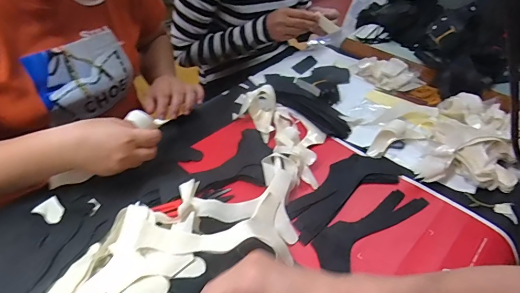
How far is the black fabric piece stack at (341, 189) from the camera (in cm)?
51.4
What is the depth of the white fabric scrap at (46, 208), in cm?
45.5
